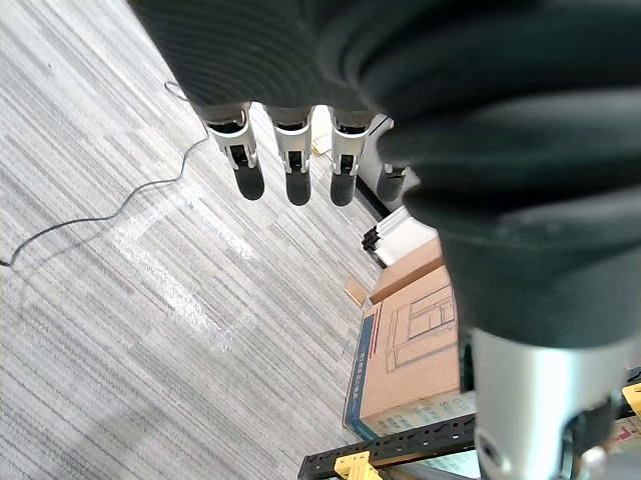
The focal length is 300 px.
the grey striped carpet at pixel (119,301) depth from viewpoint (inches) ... 25
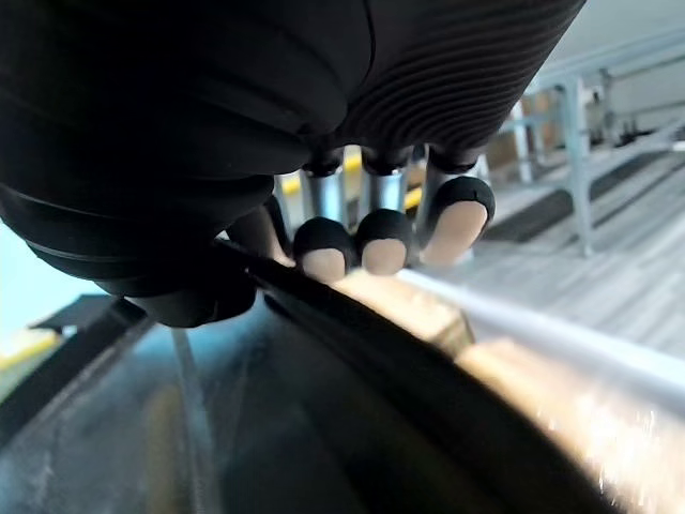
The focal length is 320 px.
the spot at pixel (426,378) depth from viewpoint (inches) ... 3
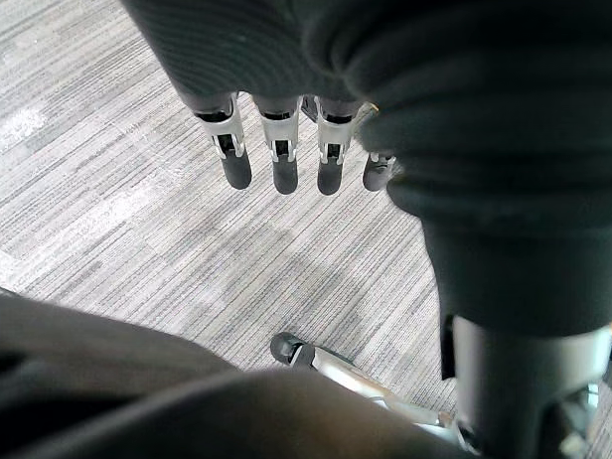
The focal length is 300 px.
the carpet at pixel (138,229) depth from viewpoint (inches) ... 24
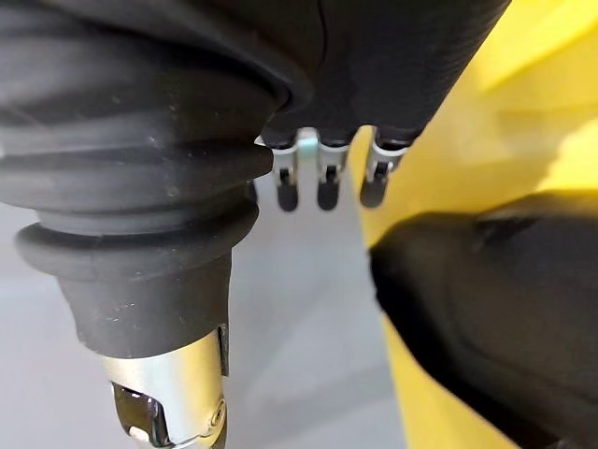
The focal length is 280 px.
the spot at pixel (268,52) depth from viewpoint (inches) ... 2
